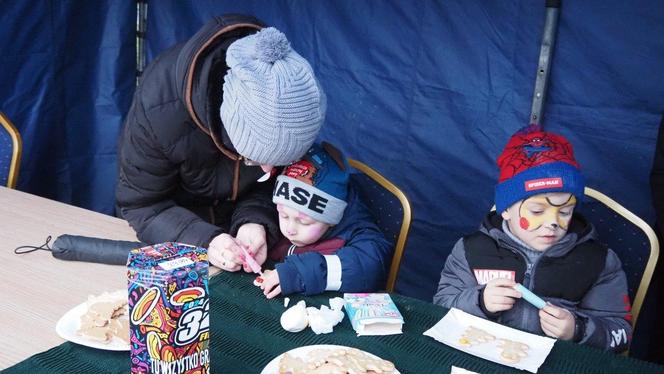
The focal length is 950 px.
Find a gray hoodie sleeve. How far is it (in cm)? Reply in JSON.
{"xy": [607, 309], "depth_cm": 211.5}
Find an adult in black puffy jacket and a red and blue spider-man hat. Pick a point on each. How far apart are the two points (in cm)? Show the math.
Adult in black puffy jacket: pixel (216, 139), depth ≈ 202.4 cm
Red and blue spider-man hat: pixel (536, 167), depth ≈ 216.0 cm
Gap in the image plane ≈ 71.1 cm
Depth gap = 216.0 − 202.4 = 13.6 cm
Straight-line distance = √(gap in the image plane² + depth gap²) = √(71.1² + 13.6²) = 72.4 cm
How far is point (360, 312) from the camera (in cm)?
185.1
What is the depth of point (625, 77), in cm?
260.1
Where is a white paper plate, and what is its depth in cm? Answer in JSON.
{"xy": [75, 323], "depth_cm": 179.3}
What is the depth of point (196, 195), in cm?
232.2
